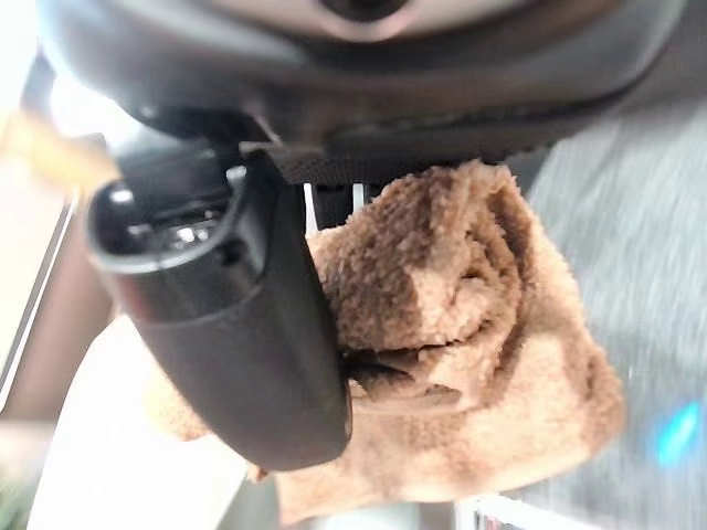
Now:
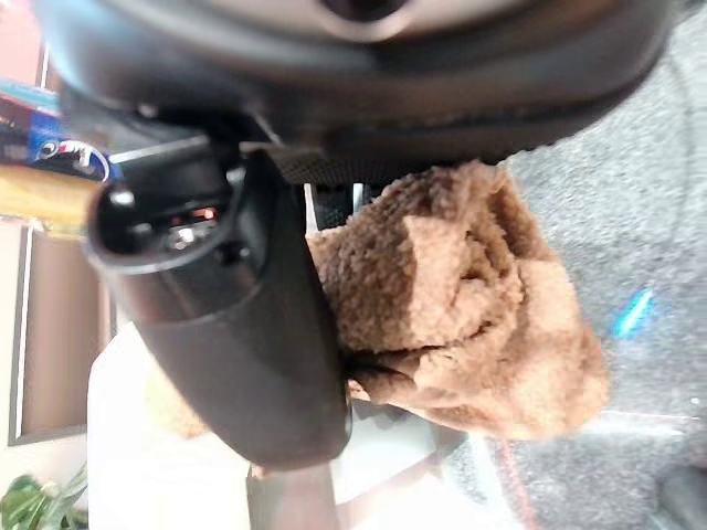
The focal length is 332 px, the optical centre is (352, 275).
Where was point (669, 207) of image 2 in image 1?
out of view
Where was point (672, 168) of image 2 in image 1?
out of view
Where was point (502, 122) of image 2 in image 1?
on the gripper
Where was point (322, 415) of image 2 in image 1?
on the gripper
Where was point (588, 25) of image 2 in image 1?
on the gripper
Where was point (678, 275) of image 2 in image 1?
out of view
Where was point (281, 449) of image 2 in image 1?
on the gripper
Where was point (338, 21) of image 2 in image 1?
on the gripper
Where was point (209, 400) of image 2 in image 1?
on the gripper
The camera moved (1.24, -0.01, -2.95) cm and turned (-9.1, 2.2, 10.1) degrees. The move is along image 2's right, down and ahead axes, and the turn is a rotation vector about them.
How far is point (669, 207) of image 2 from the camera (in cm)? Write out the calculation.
In image 1: out of view, so can't triangulate
Depth by eye ≈ 35.0 cm
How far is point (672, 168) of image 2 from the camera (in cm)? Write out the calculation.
In image 1: out of view, so can't triangulate
Depth by eye ≈ 35.1 cm
